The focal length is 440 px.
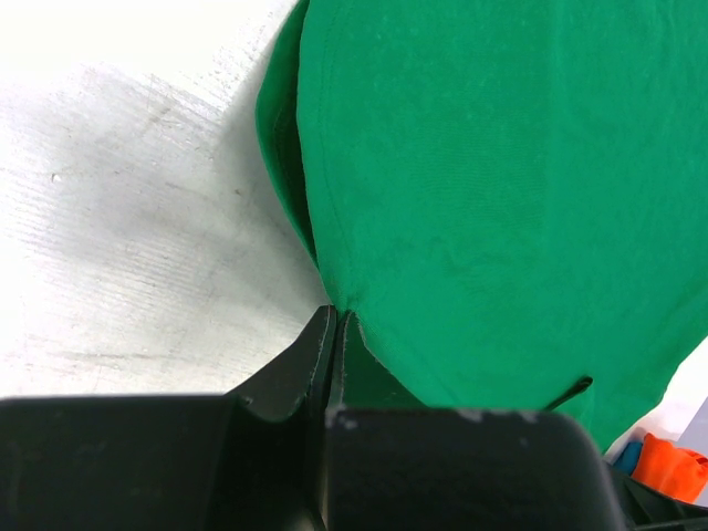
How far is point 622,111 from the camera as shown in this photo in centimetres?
28.0

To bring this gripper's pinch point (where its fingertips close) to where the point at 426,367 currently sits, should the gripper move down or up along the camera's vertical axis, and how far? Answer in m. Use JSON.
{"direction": "down", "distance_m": 0.046}

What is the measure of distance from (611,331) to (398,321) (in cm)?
24.0

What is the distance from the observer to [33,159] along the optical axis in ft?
0.55

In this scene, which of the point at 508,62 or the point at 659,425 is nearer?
the point at 508,62

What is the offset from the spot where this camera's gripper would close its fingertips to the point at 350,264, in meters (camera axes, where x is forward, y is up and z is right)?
(0.066, 0.020, 0.004)

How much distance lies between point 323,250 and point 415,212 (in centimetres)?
5.6

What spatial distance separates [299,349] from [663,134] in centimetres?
33.1

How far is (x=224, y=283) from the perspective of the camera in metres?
0.23

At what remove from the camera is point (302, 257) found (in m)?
0.24

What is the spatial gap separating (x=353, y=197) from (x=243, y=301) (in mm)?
83

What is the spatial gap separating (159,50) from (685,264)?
442 mm

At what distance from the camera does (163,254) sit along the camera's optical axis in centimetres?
20.5

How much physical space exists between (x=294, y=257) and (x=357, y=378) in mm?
159

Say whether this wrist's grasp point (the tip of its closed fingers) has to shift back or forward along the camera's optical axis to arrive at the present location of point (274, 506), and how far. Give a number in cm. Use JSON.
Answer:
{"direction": "back", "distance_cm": 9.3}

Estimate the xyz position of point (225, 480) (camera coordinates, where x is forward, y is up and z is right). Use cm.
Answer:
(3.6, -1.8, -1.1)

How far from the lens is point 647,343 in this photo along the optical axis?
16.56 inches

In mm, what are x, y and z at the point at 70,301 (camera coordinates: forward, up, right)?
(193, -14, -126)

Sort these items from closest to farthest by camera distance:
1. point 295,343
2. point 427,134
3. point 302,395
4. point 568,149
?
point 302,395
point 295,343
point 427,134
point 568,149

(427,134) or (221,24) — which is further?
(427,134)

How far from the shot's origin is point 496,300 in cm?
29.1

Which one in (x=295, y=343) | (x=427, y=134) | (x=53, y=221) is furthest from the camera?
(x=427, y=134)

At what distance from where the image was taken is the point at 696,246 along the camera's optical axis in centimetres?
38.3

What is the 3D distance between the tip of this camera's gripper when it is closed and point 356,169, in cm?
8.2

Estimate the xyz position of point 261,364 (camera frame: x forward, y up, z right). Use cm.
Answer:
(25.5, -5.5, -5.3)

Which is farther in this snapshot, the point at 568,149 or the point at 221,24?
the point at 568,149

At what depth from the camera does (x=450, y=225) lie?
24.3 cm
